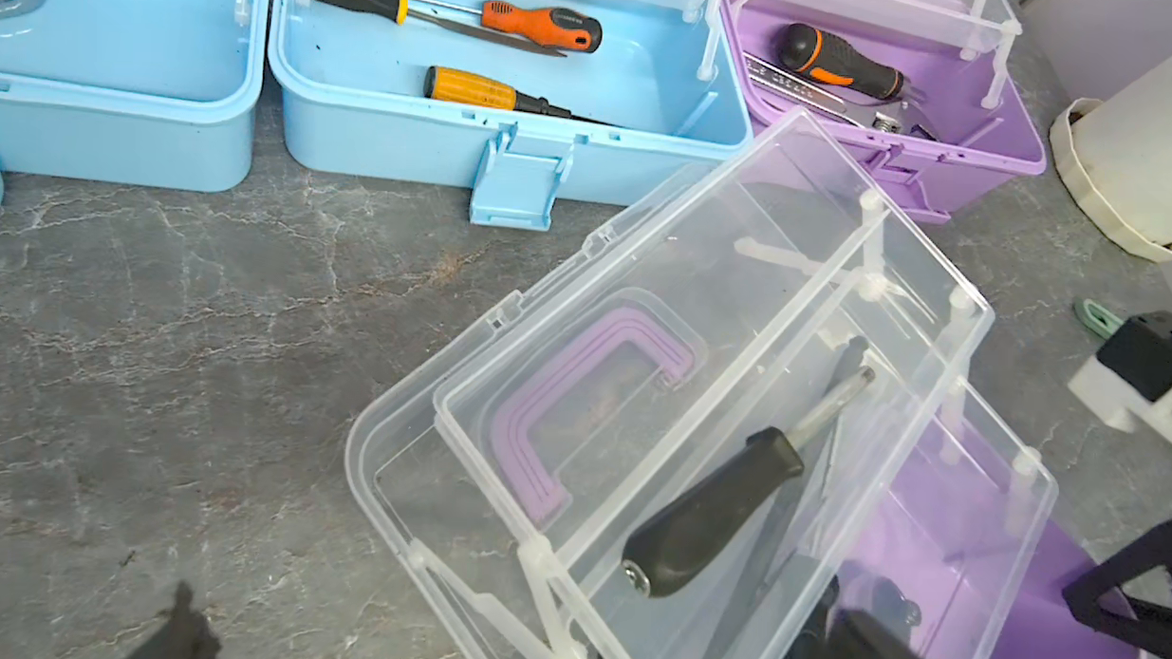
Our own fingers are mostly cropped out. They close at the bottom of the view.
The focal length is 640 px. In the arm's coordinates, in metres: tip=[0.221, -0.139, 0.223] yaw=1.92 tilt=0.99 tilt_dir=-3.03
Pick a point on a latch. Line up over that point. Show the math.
Latch: at (526, 164)
Going straight down, the gripper lands at: (337, 645)
Error right in the picture ≈ 0.067 m
Error up in the picture ≈ 0.213 m
Picture right, in the arm's axes = (cos(yaw), sin(yaw)) = (cos(1.92), sin(1.92)) = (-0.342, 0.940)
Picture up, in the arm's axes = (-sin(yaw), cos(yaw)) = (-0.940, -0.342)
Move = error right · picture right + error up · picture up = 0.067 · (-0.342, 0.940) + 0.213 · (-0.940, -0.342) = (-0.223, -0.010) m
Goal = tip + move = (0.221, -0.139) + (-0.223, -0.010) = (-0.002, -0.149) m
Length of the move = √((-0.223)² + (-0.010)²) = 0.223 m
Lined up to begin with (within 0.02 m)? 0.223 ≥ 0.02, so no
